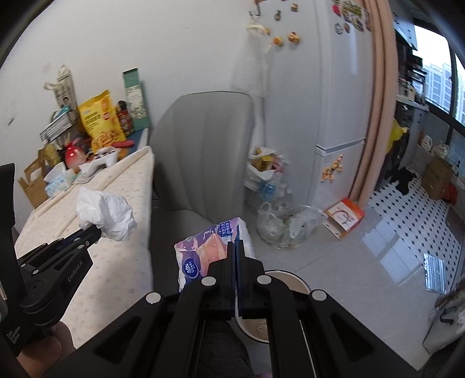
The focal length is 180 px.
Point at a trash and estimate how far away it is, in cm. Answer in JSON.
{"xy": [283, 228], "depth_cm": 97.2}
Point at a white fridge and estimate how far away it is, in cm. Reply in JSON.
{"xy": [318, 100], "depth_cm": 64.1}
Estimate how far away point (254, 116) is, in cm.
40.9
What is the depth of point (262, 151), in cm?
115.4
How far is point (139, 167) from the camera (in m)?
0.48
